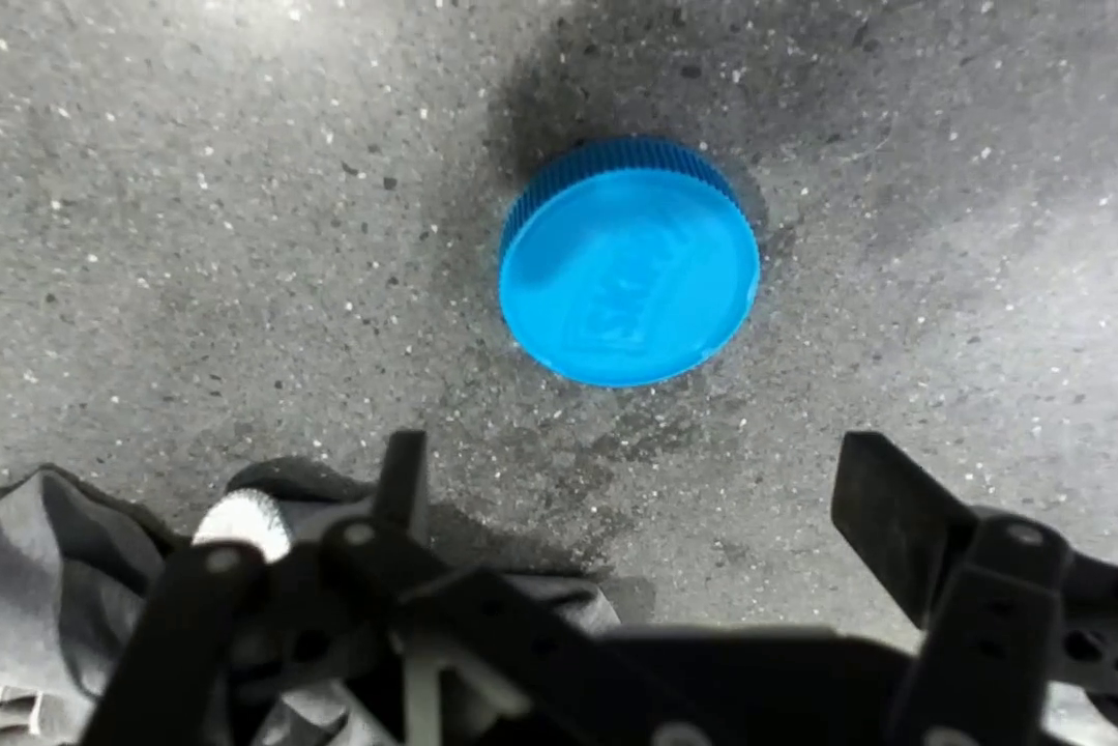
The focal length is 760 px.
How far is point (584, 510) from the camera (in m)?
0.295
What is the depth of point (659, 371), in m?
0.229
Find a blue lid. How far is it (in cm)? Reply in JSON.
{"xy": [630, 274], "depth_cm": 20.9}
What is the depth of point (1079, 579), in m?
0.112
